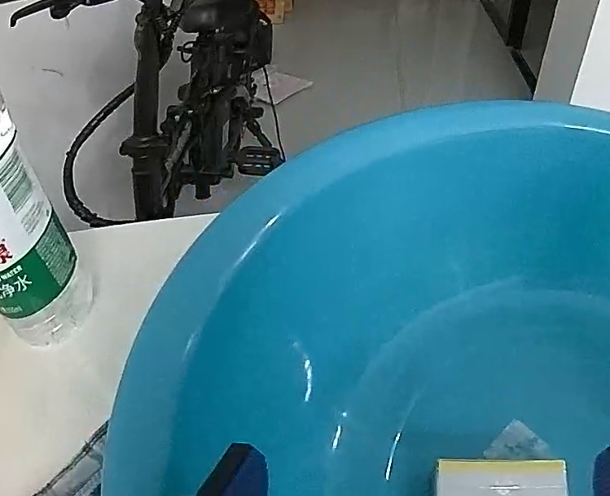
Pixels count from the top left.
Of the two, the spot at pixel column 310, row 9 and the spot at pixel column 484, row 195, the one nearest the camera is the spot at pixel column 484, row 195.
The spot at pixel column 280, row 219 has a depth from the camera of 18 centimetres.
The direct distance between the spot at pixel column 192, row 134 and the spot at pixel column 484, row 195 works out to 83 centimetres.
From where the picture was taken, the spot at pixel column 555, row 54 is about 138 centimetres away.
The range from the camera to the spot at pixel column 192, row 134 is 97 centimetres.
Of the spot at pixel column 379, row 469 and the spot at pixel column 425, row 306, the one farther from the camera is the spot at pixel column 425, row 306.
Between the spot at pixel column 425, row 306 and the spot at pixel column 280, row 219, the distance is 10 centimetres.
